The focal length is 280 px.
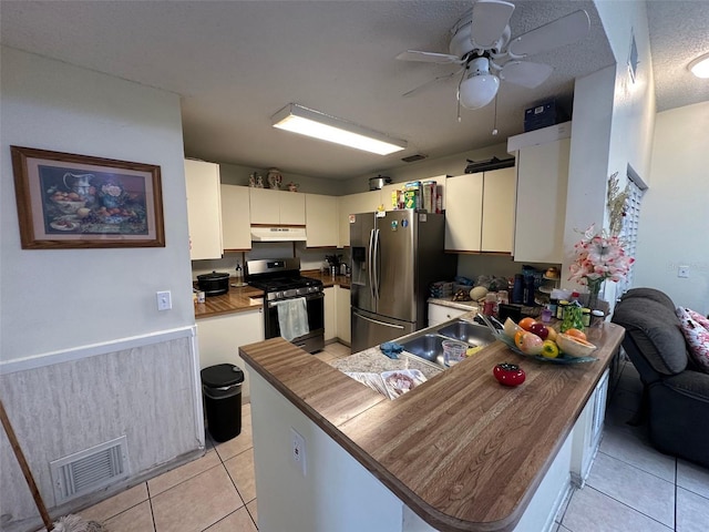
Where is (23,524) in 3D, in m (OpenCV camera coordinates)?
(-1.72, 1.34, 1.45)

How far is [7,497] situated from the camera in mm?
1403

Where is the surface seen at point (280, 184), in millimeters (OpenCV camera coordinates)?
(-979, -1082, 3701)

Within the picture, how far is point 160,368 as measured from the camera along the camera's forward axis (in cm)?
179

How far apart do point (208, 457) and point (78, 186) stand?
1909 mm

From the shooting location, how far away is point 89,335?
1.58 meters

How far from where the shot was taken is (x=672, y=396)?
70.3 inches

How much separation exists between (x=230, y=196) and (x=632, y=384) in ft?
15.2

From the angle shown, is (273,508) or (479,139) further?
(479,139)

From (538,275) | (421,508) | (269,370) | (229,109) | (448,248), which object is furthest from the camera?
(448,248)

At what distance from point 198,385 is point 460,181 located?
2.88 metres

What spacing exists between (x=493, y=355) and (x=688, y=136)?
3.79 meters

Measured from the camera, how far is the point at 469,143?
2.80 metres

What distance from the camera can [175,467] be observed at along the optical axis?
1887 millimetres

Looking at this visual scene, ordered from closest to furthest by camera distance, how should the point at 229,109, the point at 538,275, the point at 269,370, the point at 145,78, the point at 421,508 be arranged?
the point at 421,508 < the point at 269,370 < the point at 145,78 < the point at 229,109 < the point at 538,275

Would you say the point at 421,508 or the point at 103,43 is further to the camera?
the point at 103,43

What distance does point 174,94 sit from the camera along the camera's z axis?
1745 millimetres

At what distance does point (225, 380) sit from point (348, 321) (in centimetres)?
179

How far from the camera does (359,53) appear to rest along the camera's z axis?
54.6 inches

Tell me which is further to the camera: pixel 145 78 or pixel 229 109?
pixel 229 109

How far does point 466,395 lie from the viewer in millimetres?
896

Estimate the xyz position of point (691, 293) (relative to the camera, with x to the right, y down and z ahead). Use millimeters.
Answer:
(3618, 291, 2988)

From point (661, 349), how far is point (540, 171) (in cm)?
137
